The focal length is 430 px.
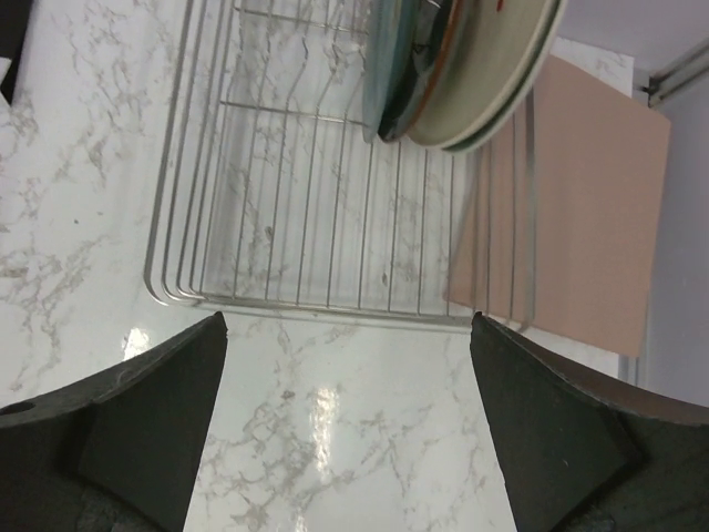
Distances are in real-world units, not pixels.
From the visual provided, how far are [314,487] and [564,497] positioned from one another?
37.4 centimetres

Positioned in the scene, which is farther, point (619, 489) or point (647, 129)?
point (647, 129)

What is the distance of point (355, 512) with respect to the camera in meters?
0.41

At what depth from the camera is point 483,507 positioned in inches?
16.95

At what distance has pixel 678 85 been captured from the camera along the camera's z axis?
1.803 ft

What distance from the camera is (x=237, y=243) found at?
43.6 centimetres

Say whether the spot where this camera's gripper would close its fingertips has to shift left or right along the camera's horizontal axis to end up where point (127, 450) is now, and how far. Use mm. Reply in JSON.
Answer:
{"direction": "left", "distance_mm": 43}

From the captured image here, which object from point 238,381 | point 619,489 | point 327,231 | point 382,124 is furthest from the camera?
point 327,231

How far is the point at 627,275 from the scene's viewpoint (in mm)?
490

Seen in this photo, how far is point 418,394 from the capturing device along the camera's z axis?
1.441 ft

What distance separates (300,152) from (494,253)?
23.4 cm

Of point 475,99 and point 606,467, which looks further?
point 475,99

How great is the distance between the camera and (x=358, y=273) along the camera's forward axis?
0.45 metres

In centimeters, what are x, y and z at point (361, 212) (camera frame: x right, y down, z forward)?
(1.0, -5.8, 46.1)

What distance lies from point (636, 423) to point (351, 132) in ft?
1.46

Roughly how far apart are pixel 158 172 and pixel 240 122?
9.9 centimetres

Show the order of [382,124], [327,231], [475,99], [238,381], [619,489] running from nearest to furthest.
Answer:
[619,489] → [475,99] → [382,124] → [238,381] → [327,231]

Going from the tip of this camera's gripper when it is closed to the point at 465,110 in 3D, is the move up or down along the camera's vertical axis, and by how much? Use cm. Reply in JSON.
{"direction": "up", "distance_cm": 15.0}

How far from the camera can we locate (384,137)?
0.39 metres

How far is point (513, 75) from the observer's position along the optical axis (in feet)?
1.02

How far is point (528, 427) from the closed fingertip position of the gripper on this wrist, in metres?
0.07

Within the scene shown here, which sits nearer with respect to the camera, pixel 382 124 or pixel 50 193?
pixel 382 124

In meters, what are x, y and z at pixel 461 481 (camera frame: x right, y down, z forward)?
(0.109, 0.215, 0.431)

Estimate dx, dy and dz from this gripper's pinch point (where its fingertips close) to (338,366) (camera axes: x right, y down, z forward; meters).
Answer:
(-0.012, 0.078, 0.283)

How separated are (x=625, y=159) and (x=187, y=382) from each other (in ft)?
1.85

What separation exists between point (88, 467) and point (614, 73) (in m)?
0.66

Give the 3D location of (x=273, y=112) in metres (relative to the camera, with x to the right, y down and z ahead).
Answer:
(-0.085, -0.165, 0.463)
